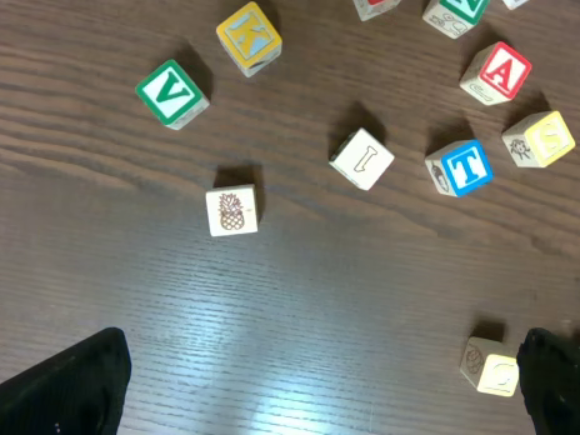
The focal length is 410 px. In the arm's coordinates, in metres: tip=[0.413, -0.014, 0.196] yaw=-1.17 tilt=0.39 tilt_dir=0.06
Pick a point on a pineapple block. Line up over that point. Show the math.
Pineapple block: at (230, 201)
Going straight down, the gripper lands at: (280, 231)
Gap right in the image ≈ -0.033 m
Gap up in the image ≈ 0.024 m
Image right, in the arm's axes = (cos(yaw), sin(yaw)) = (cos(-1.17), sin(-1.17)) = (0.390, -0.921)
Image up, in the arm's axes = (-sin(yaw), cos(yaw)) = (0.921, 0.390)
Move = gap right · image right + gap up · image up = -0.033 · (0.390, -0.921) + 0.024 · (0.921, 0.390) = (0.009, 0.040) m
New position = tip + move = (0.413, -0.014) + (0.009, 0.040) = (0.422, 0.026) m
Distance to move = √(0.009² + 0.040²) = 0.041 m
Lined up already (within 0.02 m)? 0.041 ≥ 0.02, so no
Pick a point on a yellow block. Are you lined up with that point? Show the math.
Yellow block: at (549, 136)
Going straight down, the gripper lands at: (280, 231)
Gap right in the image ≈ 0.184 m
Gap up in the image ≈ 0.071 m
Image right, in the arm's axes = (cos(yaw), sin(yaw)) = (cos(-1.17), sin(-1.17)) = (0.390, -0.921)
Image up, in the arm's axes = (-sin(yaw), cos(yaw)) = (0.921, 0.390)
Move = gap right · image right + gap up · image up = 0.184 · (0.390, -0.921) + 0.071 · (0.921, 0.390) = (0.137, -0.142) m
New position = tip + move = (0.413, -0.014) + (0.137, -0.142) = (0.550, -0.156) m
Distance to move = √(0.137² + (-0.142)²) = 0.197 m
Lined up (within 0.02 m)? 0.197 ≥ 0.02, so no
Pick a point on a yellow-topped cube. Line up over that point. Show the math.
Yellow-topped cube: at (249, 36)
Going straight down, the gripper lands at: (280, 231)
Gap right in the image ≈ -0.021 m
Gap up in the image ≈ 0.126 m
Image right, in the arm's axes = (cos(yaw), sin(yaw)) = (cos(-1.17), sin(-1.17)) = (0.390, -0.921)
Image up, in the arm's axes = (-sin(yaw), cos(yaw)) = (0.921, 0.390)
Move = gap right · image right + gap up · image up = -0.021 · (0.390, -0.921) + 0.126 · (0.921, 0.390) = (0.108, 0.068) m
New position = tip + move = (0.413, -0.014) + (0.108, 0.068) = (0.521, 0.054) m
Distance to move = √(0.108² + 0.068²) = 0.128 m
Lined up already (within 0.02 m)? 0.128 ≥ 0.02, so no
